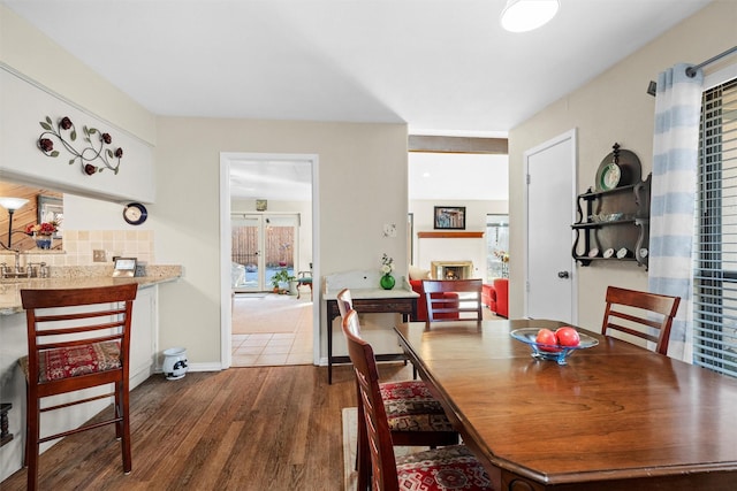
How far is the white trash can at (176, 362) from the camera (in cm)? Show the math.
Edge pixels: (174, 347), (174, 380)
Actual span: about 30.2 cm
Span in the image = 380 - 347 = 33 px
Focal length: about 330 px
Depth = focal length * actual span / span in the image = 330 * 30.2 / 33 = 302.0 cm
